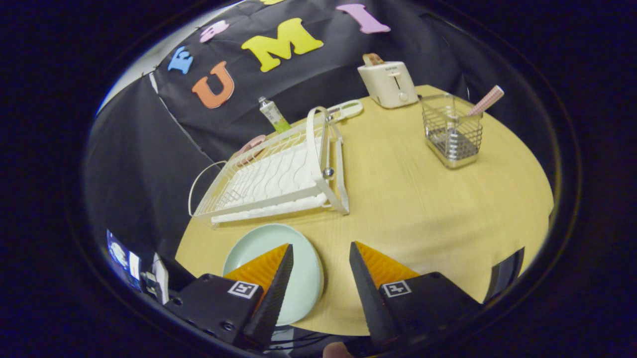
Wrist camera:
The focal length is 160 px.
the depth at the spot at [186, 200]? I need it in cm.
68.6
How do the light wooden round table located at [423, 209] and the spot at [254, 294] compare, which is closer to the camera?
spot at [254, 294]
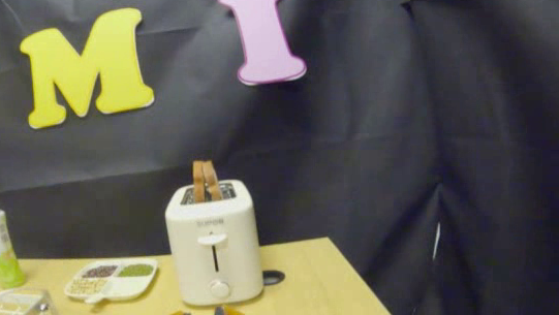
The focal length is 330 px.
the depth at the divided snack tray located at [110, 281]? I need it in cm.
47.9
How do the white toaster located at [213, 241] and the spot at [213, 120] compare, which is closer to the camera?
white toaster located at [213, 241]
